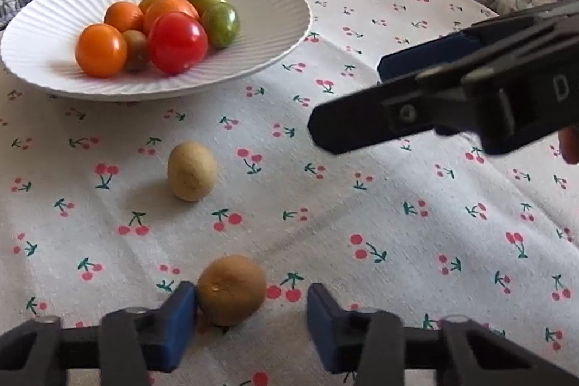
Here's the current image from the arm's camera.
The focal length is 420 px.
For the pale kiwi at 191,171 to end up where the browner kiwi at 231,291 is, the camera-frame move is 0.8 inches right, 1.7 inches down and 1.9 inches back.
In this photo, the way the browner kiwi at 231,291 must go, left or right, to reach the white ribbed plate at 46,42 is left.
the depth move for the white ribbed plate at 46,42 to reach the browner kiwi at 231,291, relative to the camera, is closer
Toward the browner kiwi at 231,291, the white ribbed plate at 46,42 must move in the image in this vertical direction: down.
